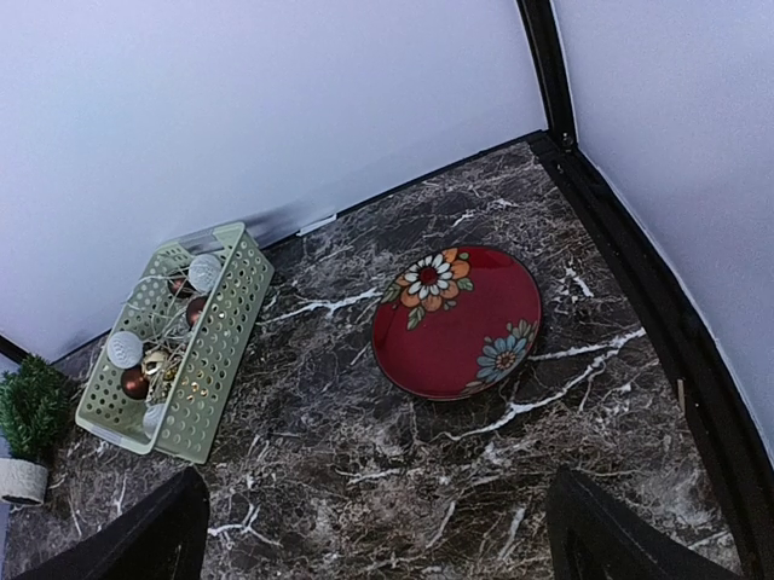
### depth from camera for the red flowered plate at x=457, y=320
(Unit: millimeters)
371

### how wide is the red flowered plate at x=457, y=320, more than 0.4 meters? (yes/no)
No.

